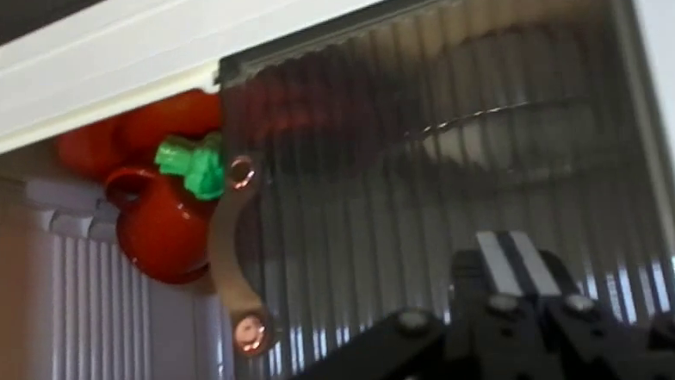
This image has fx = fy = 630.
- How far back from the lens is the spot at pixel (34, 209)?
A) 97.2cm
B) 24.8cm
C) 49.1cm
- C
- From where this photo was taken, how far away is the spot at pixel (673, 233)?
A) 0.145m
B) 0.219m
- B
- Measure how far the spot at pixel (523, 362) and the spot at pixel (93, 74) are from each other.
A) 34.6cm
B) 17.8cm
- A
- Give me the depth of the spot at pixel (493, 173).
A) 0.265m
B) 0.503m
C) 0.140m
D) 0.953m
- A
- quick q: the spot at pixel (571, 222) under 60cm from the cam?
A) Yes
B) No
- A
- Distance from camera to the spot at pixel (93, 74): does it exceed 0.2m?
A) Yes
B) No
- A
